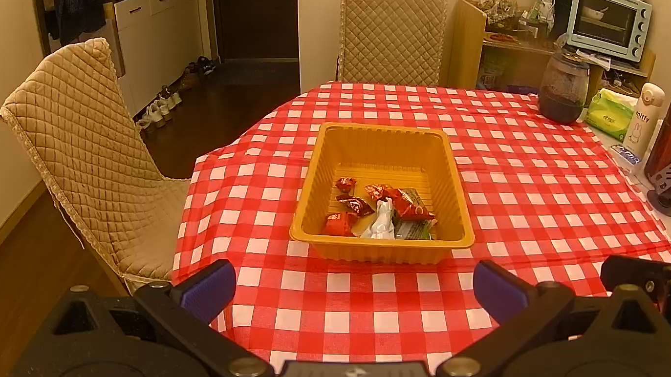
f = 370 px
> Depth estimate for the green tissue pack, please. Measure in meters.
0.784
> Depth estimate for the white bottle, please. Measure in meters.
0.629
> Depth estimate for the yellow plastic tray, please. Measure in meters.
0.631
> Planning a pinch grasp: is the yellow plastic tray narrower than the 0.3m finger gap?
yep
